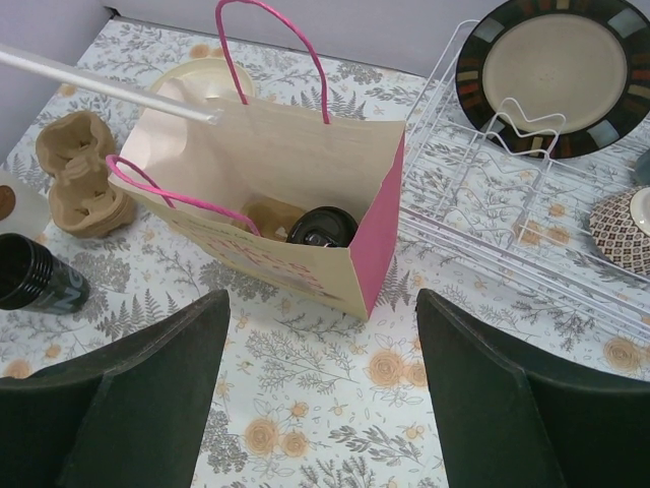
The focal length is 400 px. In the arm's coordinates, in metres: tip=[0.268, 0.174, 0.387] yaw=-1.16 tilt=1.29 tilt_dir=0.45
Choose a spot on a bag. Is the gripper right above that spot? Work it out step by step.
Bag: at (299, 157)
Spot straight below the gripper: (363, 386)
Error right in the image ≈ -0.048 m
Error up in the image ≈ 0.195 m
Image right, in the arm's axes = (cos(yaw), sin(yaw)) = (cos(-1.16), sin(-1.16)) = (0.399, -0.917)
Image up, in the arm's axes = (-sin(yaw), cos(yaw)) = (0.917, 0.399)
Move = error right × image right + error up × image up = -0.048 × (0.399, -0.917) + 0.195 × (0.917, 0.399) = (0.160, 0.122) m
New position = tip + move = (0.268, 0.174) + (0.160, 0.122) = (0.428, 0.296) m
Length of the move = √(0.160² + 0.122²) = 0.201 m
Lined up (within 0.02 m)? 0.201 ≥ 0.02, so no
